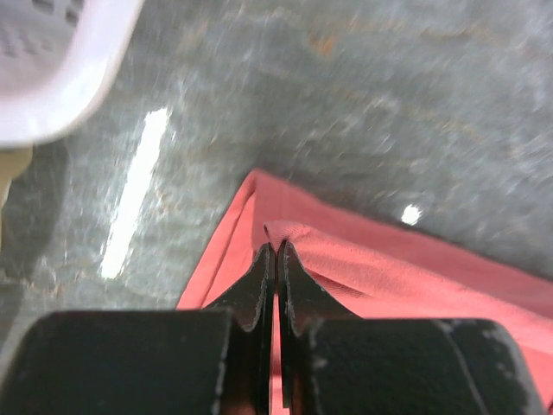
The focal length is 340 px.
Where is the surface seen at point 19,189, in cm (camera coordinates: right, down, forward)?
(-15.6, -1.1, 20.0)

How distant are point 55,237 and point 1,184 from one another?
0.054 m

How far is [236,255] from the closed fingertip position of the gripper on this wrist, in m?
0.093

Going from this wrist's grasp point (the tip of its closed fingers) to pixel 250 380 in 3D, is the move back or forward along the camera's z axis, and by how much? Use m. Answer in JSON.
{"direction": "back", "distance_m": 0.092}

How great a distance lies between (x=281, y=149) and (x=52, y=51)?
135mm

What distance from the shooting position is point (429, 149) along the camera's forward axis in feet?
0.800

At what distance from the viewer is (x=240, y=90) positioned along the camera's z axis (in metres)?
0.207

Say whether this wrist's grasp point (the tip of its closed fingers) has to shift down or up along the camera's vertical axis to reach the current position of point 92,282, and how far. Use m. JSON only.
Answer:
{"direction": "down", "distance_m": 0.030}

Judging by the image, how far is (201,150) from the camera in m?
0.213

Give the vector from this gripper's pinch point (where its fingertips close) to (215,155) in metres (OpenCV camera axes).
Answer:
(-0.040, -0.053, 0.067)

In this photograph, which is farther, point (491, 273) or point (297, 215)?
point (491, 273)

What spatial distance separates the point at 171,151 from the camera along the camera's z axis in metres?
0.210

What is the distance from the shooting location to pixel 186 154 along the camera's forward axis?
0.212 metres

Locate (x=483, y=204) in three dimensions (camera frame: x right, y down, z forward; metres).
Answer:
(0.161, -0.004, 0.267)

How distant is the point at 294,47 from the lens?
20.6 centimetres

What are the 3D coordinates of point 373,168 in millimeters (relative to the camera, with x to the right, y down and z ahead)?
(65, -29, 240)

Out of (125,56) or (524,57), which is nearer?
(125,56)

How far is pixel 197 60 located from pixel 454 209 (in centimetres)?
21.4

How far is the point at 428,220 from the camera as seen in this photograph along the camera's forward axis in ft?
0.859

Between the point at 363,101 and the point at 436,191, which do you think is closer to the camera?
the point at 363,101

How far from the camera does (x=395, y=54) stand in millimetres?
219

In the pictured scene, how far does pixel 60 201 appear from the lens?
0.676ft

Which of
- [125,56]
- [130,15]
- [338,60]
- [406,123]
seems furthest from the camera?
[406,123]

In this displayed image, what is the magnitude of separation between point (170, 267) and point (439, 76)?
8.87 inches

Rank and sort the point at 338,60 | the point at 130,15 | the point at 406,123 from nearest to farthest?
the point at 130,15
the point at 338,60
the point at 406,123

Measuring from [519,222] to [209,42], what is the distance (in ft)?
0.909

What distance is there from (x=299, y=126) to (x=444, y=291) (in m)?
0.172
